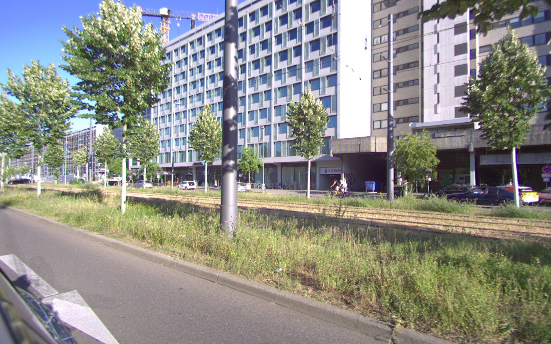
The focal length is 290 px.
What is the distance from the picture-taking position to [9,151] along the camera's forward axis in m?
22.2

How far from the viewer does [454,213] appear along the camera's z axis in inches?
458

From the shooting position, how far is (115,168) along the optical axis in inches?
2555

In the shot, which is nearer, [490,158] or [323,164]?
[490,158]

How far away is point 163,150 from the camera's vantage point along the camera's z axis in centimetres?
6592

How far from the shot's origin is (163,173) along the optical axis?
6363 cm

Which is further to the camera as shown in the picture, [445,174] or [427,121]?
[427,121]

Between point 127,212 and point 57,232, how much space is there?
73.5 inches

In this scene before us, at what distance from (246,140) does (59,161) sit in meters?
32.0

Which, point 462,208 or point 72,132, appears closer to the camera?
point 462,208

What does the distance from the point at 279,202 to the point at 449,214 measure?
27.5 feet

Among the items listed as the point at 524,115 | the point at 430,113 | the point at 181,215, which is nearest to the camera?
the point at 181,215

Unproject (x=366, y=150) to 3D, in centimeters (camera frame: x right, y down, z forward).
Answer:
(1108, -236, 3337)

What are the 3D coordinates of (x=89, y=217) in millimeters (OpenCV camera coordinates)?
(-5236, 1301, 8262)

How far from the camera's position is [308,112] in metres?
17.2

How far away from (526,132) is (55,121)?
2189cm

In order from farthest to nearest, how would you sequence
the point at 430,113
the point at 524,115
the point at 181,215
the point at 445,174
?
the point at 430,113 > the point at 445,174 > the point at 524,115 > the point at 181,215

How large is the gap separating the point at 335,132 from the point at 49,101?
31701 millimetres

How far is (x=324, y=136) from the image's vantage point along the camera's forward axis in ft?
57.8

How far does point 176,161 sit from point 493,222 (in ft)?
199

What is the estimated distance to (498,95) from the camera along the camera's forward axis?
11278 millimetres

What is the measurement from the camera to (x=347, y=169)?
3972 cm

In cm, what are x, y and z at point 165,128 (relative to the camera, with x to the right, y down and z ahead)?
(-2424, -947, 6565)
